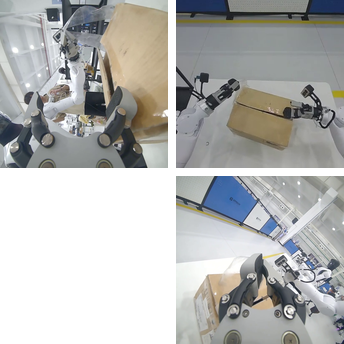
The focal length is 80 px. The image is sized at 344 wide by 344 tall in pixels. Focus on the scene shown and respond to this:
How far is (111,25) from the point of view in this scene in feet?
0.738

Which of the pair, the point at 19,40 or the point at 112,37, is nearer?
the point at 112,37

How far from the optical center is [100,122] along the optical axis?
121.5cm

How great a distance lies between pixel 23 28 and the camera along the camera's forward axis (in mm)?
3387

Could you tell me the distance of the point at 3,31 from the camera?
2570 millimetres

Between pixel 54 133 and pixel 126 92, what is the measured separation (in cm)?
8.1

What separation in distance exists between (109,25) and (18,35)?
15.734 ft

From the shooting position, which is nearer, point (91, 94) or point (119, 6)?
point (119, 6)

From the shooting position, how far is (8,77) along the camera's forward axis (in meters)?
2.963

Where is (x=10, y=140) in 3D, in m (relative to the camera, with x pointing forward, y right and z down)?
(0.349, -0.367, 0.281)

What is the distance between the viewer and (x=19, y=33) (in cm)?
327.3

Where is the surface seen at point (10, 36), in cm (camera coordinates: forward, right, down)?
(288.1, -308.7, -199.2)

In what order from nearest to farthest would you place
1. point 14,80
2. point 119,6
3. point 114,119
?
1. point 114,119
2. point 119,6
3. point 14,80

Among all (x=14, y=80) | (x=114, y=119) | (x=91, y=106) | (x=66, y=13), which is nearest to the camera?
(x=114, y=119)

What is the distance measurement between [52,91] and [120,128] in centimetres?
103.9

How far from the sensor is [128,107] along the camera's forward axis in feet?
0.254

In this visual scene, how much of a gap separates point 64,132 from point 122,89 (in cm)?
50.1

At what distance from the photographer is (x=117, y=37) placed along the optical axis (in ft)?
0.613

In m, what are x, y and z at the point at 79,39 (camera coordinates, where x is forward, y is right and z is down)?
(0.299, -0.018, -0.176)

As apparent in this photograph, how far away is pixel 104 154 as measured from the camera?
5.3cm

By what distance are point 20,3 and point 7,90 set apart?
325.7 centimetres

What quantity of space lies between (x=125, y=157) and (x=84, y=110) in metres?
0.867
